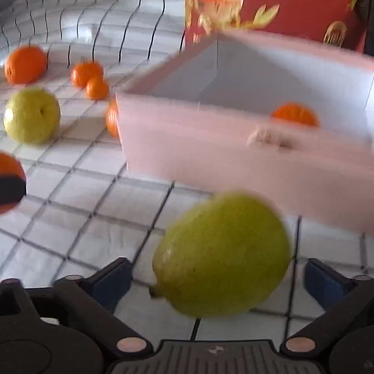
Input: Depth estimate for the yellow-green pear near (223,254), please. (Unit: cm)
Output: 10.5
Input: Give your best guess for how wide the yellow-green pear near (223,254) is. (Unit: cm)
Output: 5.9
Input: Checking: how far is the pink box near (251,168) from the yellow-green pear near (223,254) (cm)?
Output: 8.4
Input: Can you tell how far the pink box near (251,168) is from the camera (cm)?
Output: 17.7
